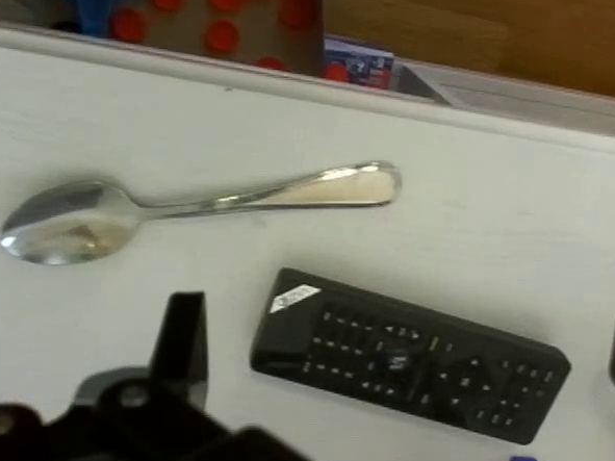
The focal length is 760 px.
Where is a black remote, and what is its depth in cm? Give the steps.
Location: (414, 355)
Endpoints: (262, 316), (552, 401)
Apparent span = √((552 - 262)² + (401 - 316)²) = 302 px
True span ≈ 15.8 cm
Depth = focal length · true span / apparent span = 760 · 15.8 / 302 = 39.8 cm
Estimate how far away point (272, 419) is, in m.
0.432
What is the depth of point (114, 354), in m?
0.416
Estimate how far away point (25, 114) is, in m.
0.367
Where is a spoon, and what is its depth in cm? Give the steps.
Location: (71, 223)
Endpoints: (0, 236), (388, 162)
Apparent span = √((388 - 0)² + (236 - 162)²) = 395 px
True span ≈ 19.1 cm
Depth = focal length · true span / apparent span = 760 · 19.1 / 395 = 36.7 cm
